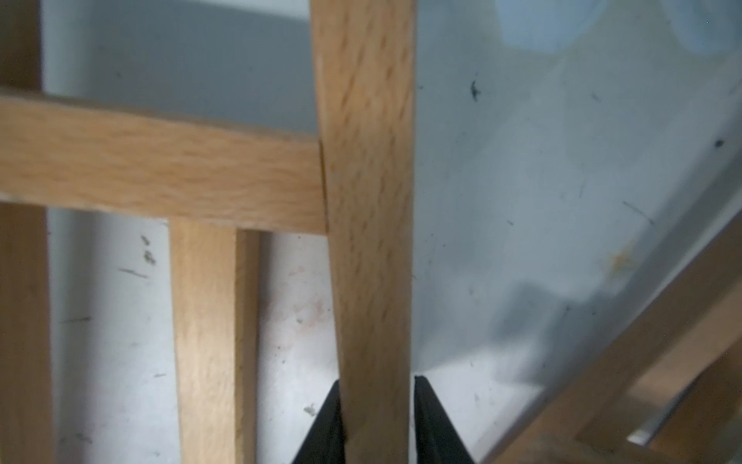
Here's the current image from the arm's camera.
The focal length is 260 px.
Input: From where the fingers are now, what move reaches the pale wood board at <81, 157>? Give all three directions. Give it in millimetres. Reply in plain English.
Output: Travel 63 mm left, 78 mm up and 7 mm back.
